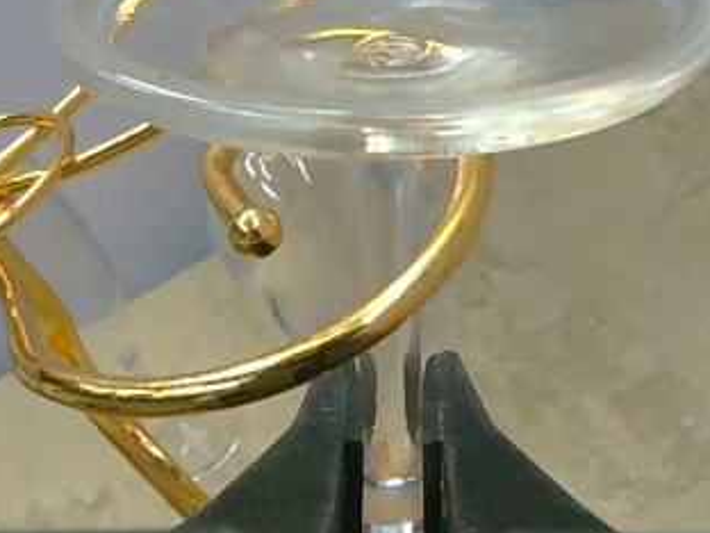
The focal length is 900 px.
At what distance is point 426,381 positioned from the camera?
0.127m

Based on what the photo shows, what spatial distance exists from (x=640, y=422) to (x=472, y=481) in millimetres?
395

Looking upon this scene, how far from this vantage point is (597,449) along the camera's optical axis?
1.490 ft

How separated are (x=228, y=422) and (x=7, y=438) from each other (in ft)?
0.612

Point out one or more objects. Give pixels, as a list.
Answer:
- glass [390,23]

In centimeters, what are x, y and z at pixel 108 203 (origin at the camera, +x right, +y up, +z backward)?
(-19.0, 4.8, -70.3)

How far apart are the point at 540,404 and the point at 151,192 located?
368 mm

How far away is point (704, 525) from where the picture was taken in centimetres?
40.3

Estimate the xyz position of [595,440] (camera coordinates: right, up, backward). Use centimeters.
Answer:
(12.5, -9.1, -45.9)

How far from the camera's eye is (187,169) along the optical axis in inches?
28.00

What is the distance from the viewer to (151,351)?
0.660 metres

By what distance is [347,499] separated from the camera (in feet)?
0.291

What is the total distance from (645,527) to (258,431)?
0.245 metres

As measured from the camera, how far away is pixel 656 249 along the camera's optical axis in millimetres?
541

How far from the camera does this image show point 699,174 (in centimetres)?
57.4
